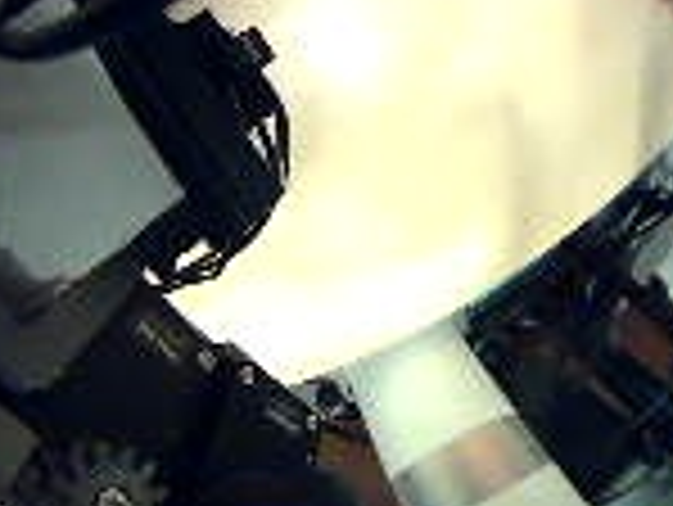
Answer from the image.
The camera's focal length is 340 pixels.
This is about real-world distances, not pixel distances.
For the log: distance between the spot at pixel (390, 300) and the spot at pixel (539, 42)? Tell me briefly.
About 164 millimeters, straight-line.
I'd like the distance from the camera to the spot at pixel (354, 250). Tell me briefly.
I'd say 176 millimeters.
Who is nearer to the camera, the spot at pixel (390, 300) or the spot at pixel (539, 42)? Tell me briefly.
It's the spot at pixel (539, 42).
